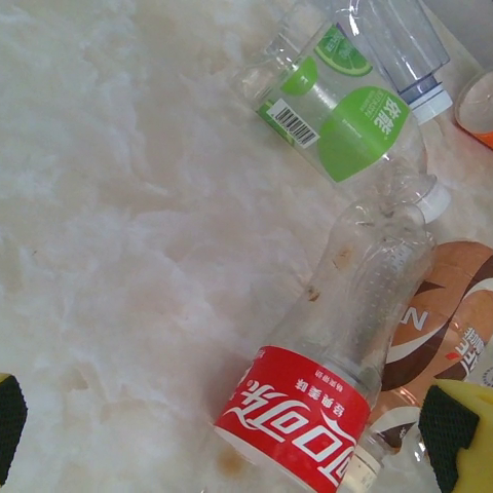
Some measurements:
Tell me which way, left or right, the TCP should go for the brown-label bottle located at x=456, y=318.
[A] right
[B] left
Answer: [A]
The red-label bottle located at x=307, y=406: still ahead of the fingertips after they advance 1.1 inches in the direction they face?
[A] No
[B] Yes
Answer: [B]
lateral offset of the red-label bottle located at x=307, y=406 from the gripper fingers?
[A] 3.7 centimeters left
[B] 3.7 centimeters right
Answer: [B]
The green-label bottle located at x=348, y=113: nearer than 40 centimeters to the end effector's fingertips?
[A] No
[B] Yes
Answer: [B]
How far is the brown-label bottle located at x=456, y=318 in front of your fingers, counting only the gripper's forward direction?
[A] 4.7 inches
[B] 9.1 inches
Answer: [A]
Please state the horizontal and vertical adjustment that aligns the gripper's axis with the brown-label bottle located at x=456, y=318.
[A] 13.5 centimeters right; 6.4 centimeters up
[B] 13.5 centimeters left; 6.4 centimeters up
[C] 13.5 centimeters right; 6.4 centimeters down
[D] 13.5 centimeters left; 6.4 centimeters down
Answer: [C]
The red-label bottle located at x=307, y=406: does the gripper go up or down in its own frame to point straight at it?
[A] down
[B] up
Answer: [A]
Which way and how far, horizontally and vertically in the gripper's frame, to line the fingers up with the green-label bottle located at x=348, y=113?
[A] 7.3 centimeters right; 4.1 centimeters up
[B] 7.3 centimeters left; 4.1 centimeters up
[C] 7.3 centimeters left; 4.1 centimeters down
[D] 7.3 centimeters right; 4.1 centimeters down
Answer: [A]
